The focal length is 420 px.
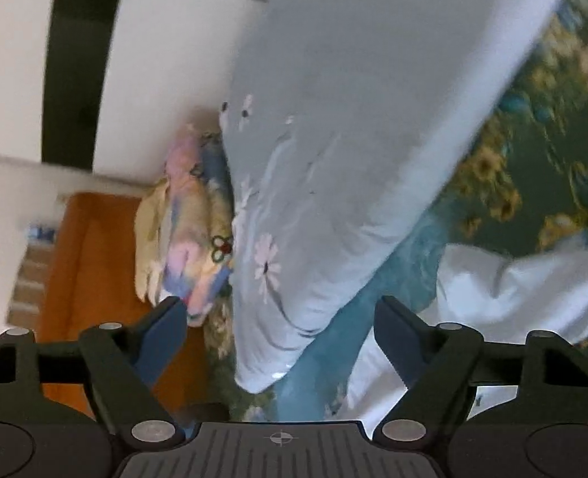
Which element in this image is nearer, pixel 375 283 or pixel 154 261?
pixel 375 283

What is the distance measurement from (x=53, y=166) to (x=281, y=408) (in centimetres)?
177.2

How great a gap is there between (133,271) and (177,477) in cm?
160.9

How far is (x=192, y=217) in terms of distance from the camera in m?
1.229

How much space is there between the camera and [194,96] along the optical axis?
177.3 cm

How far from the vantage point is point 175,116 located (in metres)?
1.842

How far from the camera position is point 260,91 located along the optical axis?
111.4 cm

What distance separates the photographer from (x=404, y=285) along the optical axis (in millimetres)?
523

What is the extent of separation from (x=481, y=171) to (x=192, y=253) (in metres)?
0.979

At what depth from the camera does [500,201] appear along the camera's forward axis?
382 mm

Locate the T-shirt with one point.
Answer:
(568, 292)

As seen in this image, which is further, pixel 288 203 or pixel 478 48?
pixel 288 203

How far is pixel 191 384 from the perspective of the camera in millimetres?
1335

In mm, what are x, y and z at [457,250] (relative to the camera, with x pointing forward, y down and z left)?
(402, 13, -164)

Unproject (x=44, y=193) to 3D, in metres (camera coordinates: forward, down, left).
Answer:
(1.799, -0.206, 1.215)

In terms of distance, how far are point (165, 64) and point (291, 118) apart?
1080mm

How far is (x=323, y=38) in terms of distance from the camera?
0.733m

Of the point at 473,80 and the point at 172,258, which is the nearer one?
the point at 473,80
